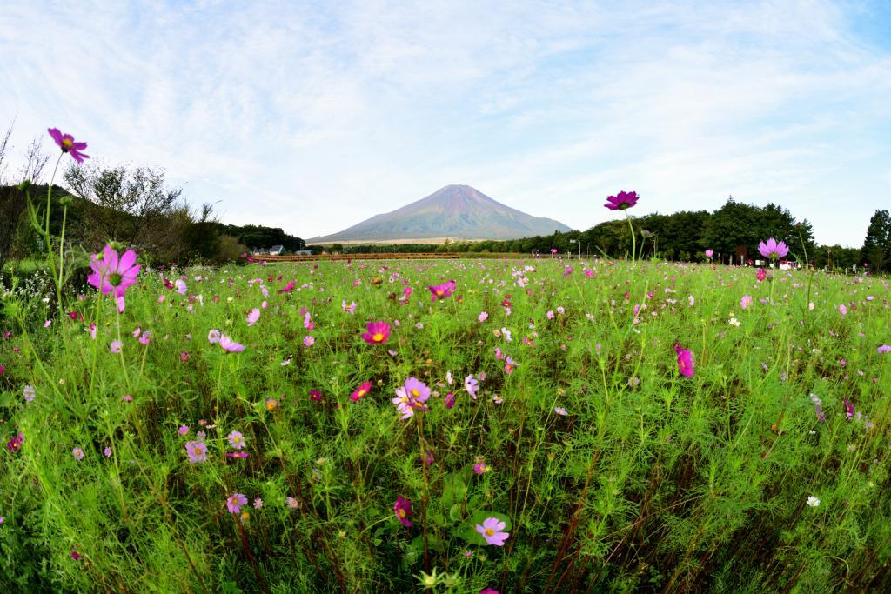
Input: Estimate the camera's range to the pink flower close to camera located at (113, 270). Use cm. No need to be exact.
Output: The pink flower close to camera located at (113, 270) sits about 70 cm away.
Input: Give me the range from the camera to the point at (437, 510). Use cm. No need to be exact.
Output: 73 cm, roughly.
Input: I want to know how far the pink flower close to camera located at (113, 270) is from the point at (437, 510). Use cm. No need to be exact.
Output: About 58 cm, straight-line.
